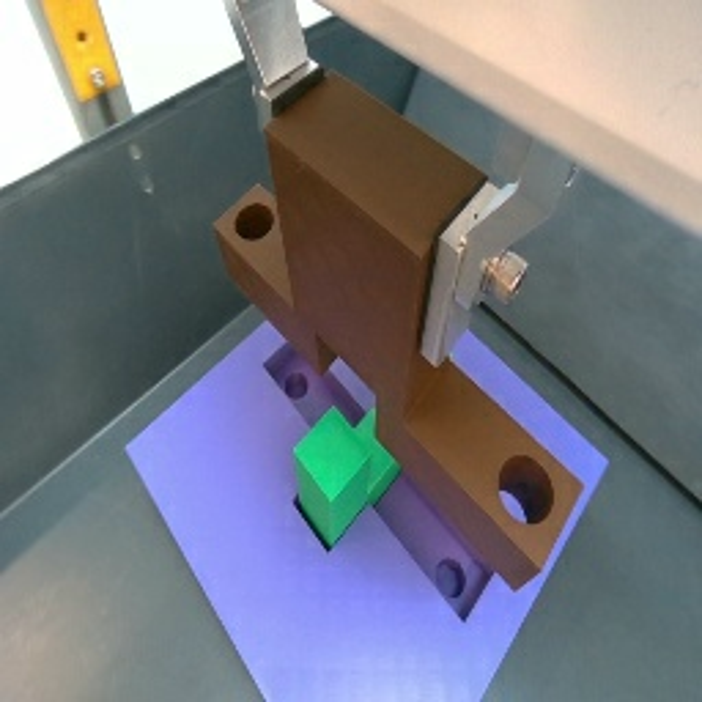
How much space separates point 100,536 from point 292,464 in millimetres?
152

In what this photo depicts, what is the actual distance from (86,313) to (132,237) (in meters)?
0.054

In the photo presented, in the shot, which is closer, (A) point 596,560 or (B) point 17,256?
(B) point 17,256

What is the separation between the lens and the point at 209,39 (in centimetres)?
36.4

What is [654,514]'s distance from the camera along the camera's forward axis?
0.326 m

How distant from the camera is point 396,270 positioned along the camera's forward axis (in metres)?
0.114

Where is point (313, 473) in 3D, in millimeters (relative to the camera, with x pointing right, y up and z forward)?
(-15, -47, 219)

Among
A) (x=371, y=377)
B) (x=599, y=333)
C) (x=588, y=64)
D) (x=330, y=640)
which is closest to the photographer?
(x=588, y=64)

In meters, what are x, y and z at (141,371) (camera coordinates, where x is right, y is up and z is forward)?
(-0.167, -0.013, 0.353)

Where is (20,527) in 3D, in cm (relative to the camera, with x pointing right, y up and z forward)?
(-23.4, -9.6, 30.7)

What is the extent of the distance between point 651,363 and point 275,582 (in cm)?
31.2

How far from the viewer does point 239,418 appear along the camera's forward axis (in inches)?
11.54

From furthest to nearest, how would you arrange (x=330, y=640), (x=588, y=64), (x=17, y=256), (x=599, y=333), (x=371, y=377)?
1. (x=599, y=333)
2. (x=17, y=256)
3. (x=330, y=640)
4. (x=371, y=377)
5. (x=588, y=64)

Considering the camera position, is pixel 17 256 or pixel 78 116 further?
pixel 78 116

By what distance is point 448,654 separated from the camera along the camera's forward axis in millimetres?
231

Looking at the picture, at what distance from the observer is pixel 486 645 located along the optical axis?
233 mm

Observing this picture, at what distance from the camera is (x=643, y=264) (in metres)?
0.337

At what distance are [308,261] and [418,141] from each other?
1.95 inches

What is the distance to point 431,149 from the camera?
0.397ft

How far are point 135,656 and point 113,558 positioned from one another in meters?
0.055

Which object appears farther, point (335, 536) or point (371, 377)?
point (335, 536)

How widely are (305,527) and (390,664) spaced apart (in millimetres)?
74

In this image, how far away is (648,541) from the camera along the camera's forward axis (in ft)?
1.037
